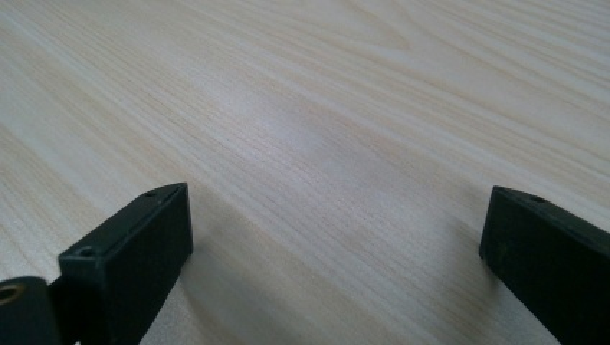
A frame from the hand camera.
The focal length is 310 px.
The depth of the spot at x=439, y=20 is 6 inches.
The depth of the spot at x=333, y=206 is 4 inches.
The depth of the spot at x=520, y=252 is 3 inches.
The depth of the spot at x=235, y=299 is 4 inches.
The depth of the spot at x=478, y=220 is 4 inches.
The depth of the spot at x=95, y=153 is 5 inches.
